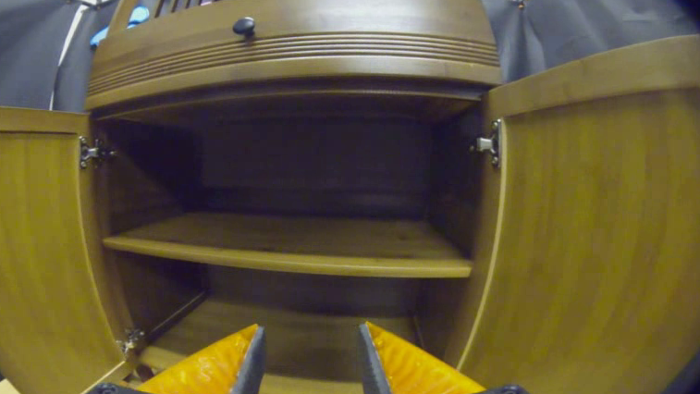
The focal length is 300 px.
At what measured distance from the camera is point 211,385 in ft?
0.26

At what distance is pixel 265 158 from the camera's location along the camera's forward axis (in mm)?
632

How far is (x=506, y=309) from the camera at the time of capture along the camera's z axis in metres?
0.25

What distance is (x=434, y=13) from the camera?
0.27 m

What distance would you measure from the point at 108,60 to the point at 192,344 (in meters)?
0.62

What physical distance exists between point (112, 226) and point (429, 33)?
0.54m

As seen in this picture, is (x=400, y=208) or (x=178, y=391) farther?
(x=400, y=208)

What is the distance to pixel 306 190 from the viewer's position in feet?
2.08

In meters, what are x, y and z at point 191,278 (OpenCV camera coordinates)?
(-0.382, 0.226, 0.624)

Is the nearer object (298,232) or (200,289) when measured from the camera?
(298,232)

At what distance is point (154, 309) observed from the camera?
0.47 metres

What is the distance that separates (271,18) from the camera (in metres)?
0.28

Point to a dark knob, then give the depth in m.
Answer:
[244,26], 0.262 m

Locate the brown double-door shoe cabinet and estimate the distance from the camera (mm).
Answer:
(293,49), 277 mm

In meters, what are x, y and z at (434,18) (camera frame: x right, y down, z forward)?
(0.104, -0.232, 0.274)

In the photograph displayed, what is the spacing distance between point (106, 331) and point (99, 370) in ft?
0.29

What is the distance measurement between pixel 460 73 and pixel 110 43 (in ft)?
1.60

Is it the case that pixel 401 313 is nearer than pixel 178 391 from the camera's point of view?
No

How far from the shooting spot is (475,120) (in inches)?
13.32
